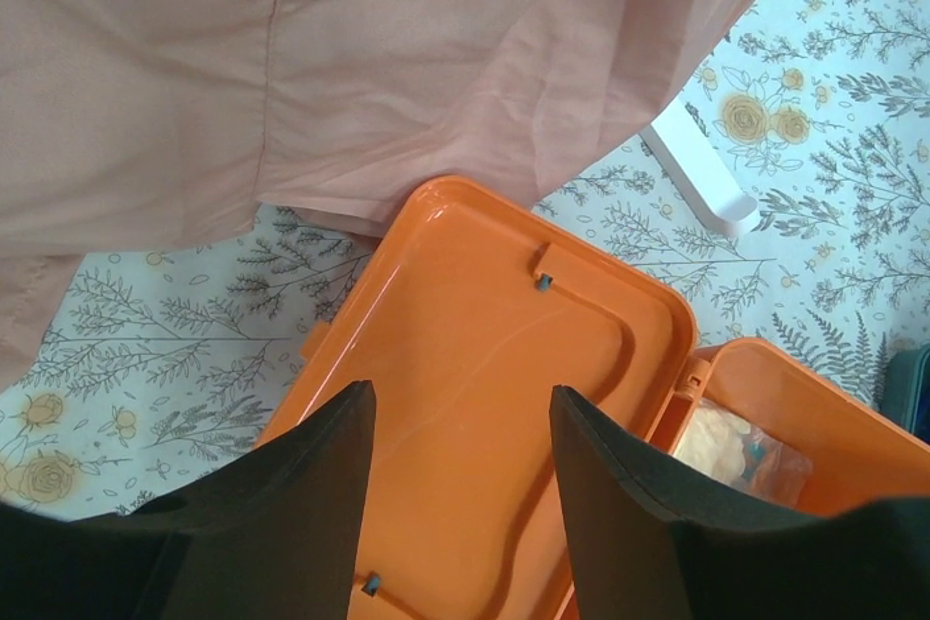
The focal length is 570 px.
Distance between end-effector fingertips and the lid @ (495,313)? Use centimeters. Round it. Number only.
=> 15
